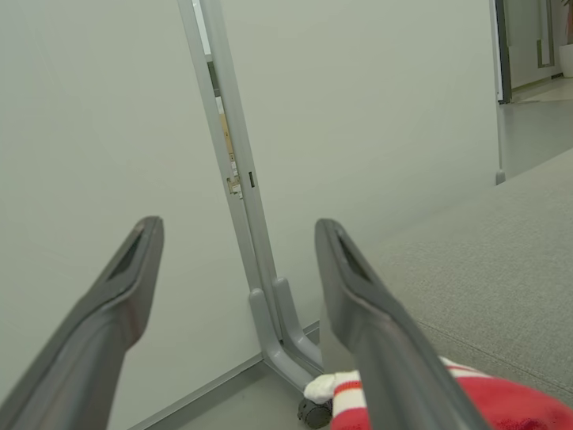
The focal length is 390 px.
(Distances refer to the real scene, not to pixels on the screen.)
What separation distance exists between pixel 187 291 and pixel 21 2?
59.1 cm

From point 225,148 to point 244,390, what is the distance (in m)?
0.564

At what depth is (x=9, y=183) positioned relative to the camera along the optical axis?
56.7 centimetres

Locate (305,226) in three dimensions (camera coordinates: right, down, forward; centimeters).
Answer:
(4.3, 2.8, 94.3)

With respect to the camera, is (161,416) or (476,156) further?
(476,156)

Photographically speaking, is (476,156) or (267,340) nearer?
(267,340)

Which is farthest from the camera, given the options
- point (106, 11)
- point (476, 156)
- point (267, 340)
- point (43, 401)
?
point (476, 156)

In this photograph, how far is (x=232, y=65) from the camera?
780 millimetres

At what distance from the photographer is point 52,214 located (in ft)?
2.010

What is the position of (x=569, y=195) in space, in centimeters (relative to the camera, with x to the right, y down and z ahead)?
(48.1, -3.3, 72.5)

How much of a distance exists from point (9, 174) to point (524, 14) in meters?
5.055

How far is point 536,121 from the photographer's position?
11.048 ft

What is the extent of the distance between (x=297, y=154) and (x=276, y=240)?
0.664ft

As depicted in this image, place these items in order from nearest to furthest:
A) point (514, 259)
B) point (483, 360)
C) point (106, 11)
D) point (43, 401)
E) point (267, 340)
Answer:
1. point (43, 401)
2. point (483, 360)
3. point (514, 259)
4. point (106, 11)
5. point (267, 340)

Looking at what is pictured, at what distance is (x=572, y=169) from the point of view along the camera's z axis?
0.869 m

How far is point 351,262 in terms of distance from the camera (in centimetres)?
9.4

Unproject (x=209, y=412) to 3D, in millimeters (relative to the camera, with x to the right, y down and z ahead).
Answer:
(-172, 445, 856)

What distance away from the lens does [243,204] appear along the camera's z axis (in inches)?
33.13

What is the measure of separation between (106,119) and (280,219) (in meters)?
0.435

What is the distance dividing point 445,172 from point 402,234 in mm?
557

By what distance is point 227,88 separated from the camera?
784mm

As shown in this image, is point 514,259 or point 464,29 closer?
point 514,259

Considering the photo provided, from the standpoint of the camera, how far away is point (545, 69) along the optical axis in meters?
4.559
